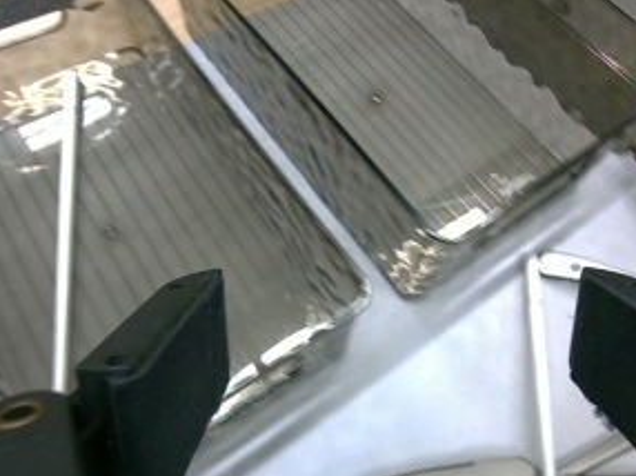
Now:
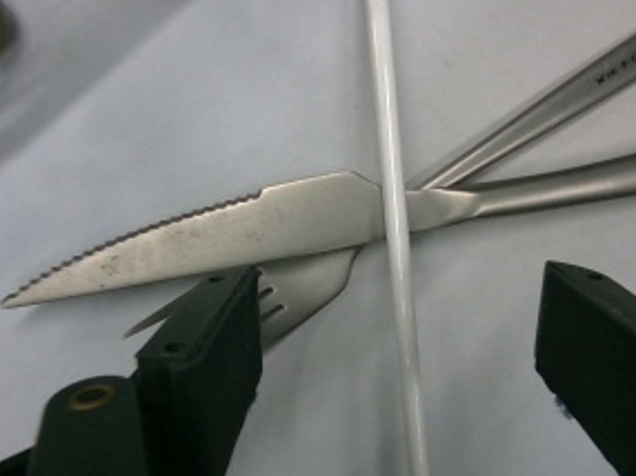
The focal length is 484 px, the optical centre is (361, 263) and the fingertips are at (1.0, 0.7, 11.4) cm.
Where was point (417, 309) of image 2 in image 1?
out of view
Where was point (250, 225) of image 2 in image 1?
out of view
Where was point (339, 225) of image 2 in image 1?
out of view
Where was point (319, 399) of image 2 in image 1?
out of view
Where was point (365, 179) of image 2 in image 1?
[529, 462]
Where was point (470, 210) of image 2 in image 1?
out of view
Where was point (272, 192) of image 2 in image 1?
[479, 463]
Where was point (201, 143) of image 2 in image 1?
[434, 422]
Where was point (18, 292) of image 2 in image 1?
out of view
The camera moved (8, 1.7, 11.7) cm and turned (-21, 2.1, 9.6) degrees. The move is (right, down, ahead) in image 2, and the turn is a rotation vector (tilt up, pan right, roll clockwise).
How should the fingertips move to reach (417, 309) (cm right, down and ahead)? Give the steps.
In image 1: out of view, so can't triangulate
Depth ~ 14.4 cm
Right of the camera = (x - centre x) * depth / focal length = (417 - 361) * 14.4 / 484 = 1.7 cm
Down from the camera = (y - centre y) * depth / focal length = (309 - 263) * 14.4 / 484 = 1.4 cm
Offset = (right, down, depth) - fingertips = (1.7, 1.4, 14.4) - (1.0, 0.7, 11.4) = (0.7, 0.7, 3.0) cm
Between the fingers? no
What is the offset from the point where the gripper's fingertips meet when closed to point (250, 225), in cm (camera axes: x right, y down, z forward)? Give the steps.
In image 1: out of view, so can't triangulate
Depth ~ 13.2 cm
Right of the camera = (x - centre x) * depth / focal length = (250 - 361) * 13.2 / 484 = -3.0 cm
Down from the camera = (y - centre y) * depth / focal length = (225 - 263) * 13.2 / 484 = -1.0 cm
Offset = (right, down, depth) - fingertips = (-3.0, -1.0, 13.2) - (1.0, 0.7, 11.4) = (-4.0, -1.7, 1.8) cm
Between the fingers? no
